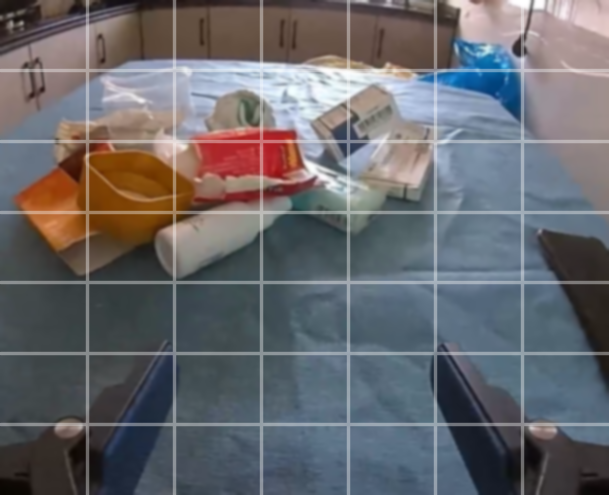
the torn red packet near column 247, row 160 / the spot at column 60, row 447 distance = 23.1 cm.
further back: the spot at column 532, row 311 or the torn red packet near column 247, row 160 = The torn red packet near column 247, row 160.
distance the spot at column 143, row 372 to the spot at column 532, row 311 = 22.7 cm.
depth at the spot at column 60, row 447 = 6.3 cm.
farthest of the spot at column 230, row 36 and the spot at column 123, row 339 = The spot at column 230, row 36.
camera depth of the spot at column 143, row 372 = 8.9 cm.
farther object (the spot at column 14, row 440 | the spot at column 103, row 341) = The spot at column 103, row 341.
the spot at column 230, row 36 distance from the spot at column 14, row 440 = 180.1 cm.
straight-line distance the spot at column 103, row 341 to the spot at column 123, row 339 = 1.1 cm.
